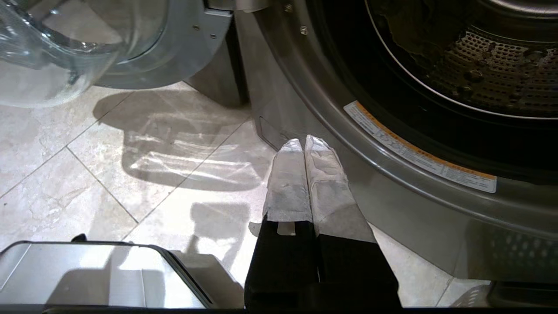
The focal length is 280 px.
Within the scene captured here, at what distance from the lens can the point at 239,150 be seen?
805mm

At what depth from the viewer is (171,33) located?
1.210 ft

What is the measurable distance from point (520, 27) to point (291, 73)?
1.674 feet

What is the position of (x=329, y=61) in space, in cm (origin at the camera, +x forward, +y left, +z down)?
(40.4, -7.1, -13.7)

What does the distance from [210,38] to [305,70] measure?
0.505ft

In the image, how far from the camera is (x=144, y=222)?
0.726 metres

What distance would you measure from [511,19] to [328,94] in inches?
18.00

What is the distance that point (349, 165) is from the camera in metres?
0.517

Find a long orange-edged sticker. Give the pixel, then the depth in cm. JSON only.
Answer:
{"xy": [418, 157], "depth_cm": 42.7}

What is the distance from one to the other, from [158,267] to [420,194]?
17.03 inches

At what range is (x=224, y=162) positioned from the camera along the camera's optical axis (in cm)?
79.1

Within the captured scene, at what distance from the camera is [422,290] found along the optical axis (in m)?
0.669

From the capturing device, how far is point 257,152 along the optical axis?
801 mm

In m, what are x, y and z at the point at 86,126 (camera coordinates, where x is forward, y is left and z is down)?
(0.837, 0.583, -0.091)

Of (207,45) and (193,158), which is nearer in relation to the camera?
(207,45)

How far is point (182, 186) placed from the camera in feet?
2.507

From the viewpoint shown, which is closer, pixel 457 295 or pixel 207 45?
pixel 207 45

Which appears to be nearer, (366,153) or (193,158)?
(366,153)
